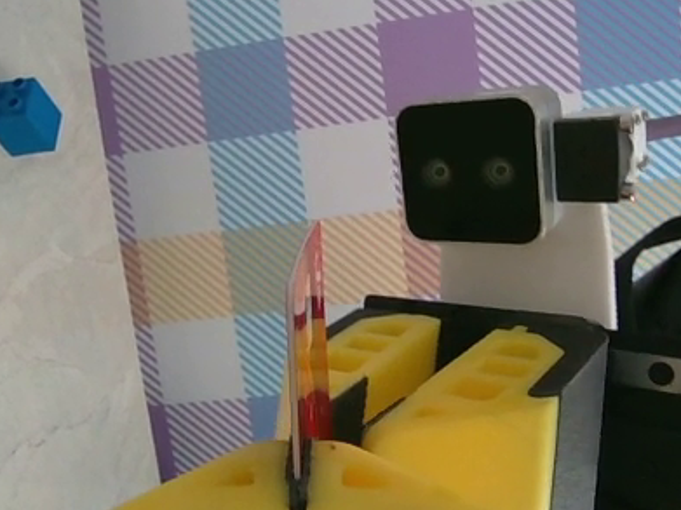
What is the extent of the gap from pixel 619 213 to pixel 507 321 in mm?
506

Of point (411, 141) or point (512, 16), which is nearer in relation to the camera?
point (411, 141)

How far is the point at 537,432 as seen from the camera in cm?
12.6

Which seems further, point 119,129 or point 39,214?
point 119,129

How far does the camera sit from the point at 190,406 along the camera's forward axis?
717mm

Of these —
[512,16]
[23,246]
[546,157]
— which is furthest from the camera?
[512,16]

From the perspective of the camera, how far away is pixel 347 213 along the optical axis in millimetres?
670

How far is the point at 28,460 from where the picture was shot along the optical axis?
1.412 feet

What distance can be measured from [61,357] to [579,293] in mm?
402

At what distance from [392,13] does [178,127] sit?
0.233m

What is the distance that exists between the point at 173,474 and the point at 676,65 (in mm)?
640

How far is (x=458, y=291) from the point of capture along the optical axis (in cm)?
20.4

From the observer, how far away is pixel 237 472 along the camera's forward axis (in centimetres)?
8.0

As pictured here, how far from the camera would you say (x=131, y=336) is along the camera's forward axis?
2.013ft

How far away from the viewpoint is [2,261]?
419 millimetres

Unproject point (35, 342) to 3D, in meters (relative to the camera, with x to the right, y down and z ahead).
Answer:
(-0.205, 0.059, 0.449)

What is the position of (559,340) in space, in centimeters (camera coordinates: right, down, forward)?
(5.0, 2.0, 16.2)
